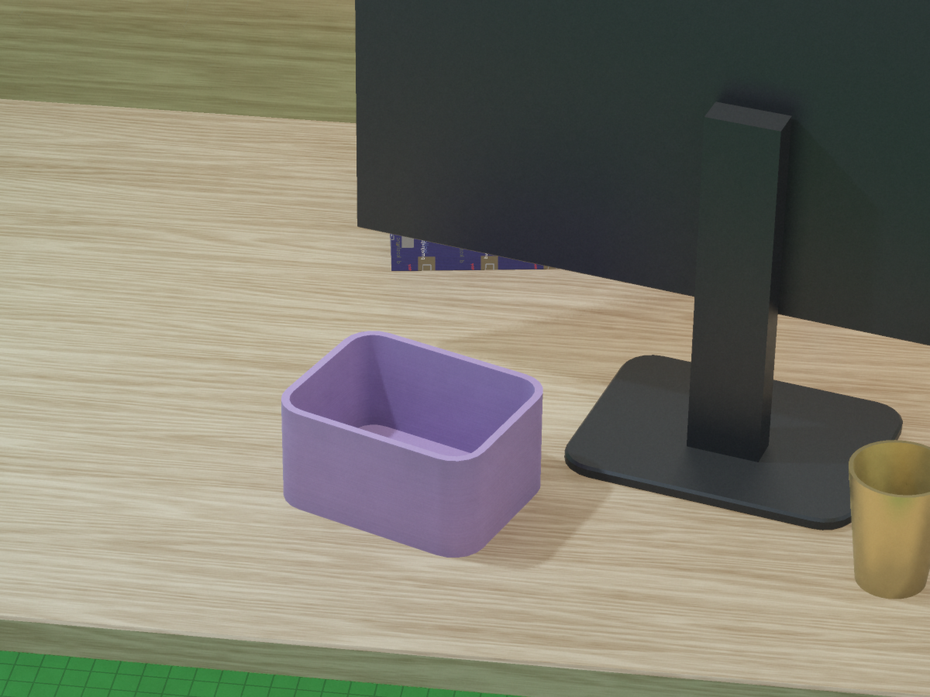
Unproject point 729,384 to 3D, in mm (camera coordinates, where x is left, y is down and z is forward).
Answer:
(-190, 26, 2299)

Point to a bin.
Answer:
[421, 416]

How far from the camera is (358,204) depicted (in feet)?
7.808

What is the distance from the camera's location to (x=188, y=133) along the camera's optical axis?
277.7cm

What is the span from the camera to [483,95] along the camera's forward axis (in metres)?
2.292

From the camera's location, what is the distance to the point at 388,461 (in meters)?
2.218

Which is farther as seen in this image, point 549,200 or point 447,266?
point 447,266

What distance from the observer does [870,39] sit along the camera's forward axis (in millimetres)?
2153

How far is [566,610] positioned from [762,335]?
25.1cm

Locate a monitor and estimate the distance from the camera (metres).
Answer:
[676,195], 2.271 metres

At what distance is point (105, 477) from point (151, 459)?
0.040 meters

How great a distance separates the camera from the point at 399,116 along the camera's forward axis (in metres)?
2.328

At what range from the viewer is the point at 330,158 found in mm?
2740

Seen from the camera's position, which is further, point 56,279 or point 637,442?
point 56,279

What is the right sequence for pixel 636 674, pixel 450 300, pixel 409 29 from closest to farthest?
pixel 636 674, pixel 409 29, pixel 450 300

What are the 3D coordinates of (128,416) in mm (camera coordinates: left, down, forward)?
(251, 51, 2387)

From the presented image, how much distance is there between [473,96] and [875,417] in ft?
1.267

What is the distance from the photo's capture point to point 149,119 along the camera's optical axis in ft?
9.182

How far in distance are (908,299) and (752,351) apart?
0.118 metres
